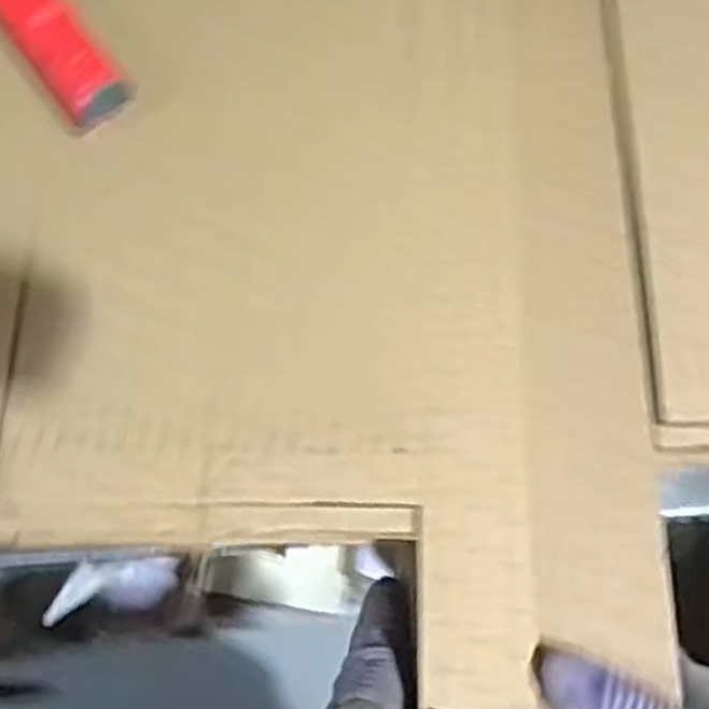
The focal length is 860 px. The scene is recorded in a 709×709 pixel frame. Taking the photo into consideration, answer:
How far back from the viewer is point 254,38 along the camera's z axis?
0.375m

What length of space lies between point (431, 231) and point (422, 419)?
7.8cm

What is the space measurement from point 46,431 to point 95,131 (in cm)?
12.7

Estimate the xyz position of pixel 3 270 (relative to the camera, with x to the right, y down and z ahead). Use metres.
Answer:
(-0.144, -0.034, 0.342)

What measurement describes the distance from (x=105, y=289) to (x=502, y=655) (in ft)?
0.653

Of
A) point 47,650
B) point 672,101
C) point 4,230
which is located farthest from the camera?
point 47,650

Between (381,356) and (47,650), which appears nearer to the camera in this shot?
(381,356)

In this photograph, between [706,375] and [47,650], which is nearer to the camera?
[706,375]

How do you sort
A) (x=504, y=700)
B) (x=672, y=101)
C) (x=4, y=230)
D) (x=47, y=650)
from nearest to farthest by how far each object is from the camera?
(x=504, y=700) < (x=4, y=230) < (x=672, y=101) < (x=47, y=650)

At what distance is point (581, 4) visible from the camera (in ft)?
1.282

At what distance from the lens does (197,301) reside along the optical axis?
0.334m

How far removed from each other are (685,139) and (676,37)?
5.3 centimetres

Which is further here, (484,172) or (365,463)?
(484,172)

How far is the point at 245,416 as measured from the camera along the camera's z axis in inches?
12.85

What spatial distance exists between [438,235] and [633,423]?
103 mm

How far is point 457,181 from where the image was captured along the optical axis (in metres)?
0.362

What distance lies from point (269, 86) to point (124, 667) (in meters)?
1.234

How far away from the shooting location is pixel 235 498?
1.059 feet

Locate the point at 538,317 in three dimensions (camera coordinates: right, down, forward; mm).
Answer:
(72, -15, 348)

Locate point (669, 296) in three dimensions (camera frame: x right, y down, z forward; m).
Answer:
(0.124, -0.024, 0.355)

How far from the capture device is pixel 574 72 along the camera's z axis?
0.382 metres

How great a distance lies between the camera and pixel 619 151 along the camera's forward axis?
37.2 centimetres

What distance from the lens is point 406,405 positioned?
333 mm
